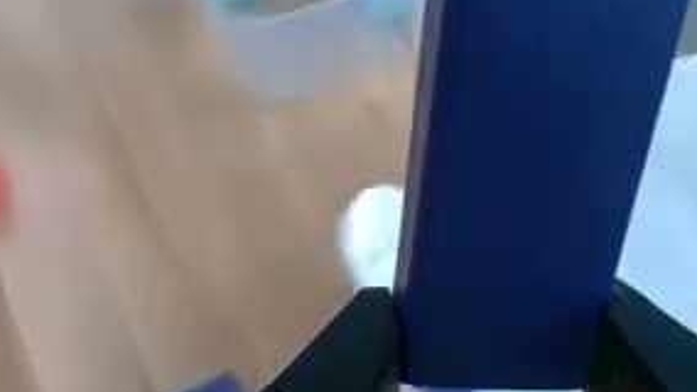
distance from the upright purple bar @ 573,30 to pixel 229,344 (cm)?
Approximately 30.3 centimetres

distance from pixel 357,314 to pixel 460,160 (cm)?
Approximately 2.5 centimetres

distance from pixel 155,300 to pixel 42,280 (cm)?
Approximately 5.1 centimetres

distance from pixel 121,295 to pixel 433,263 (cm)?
Approximately 30.0 centimetres

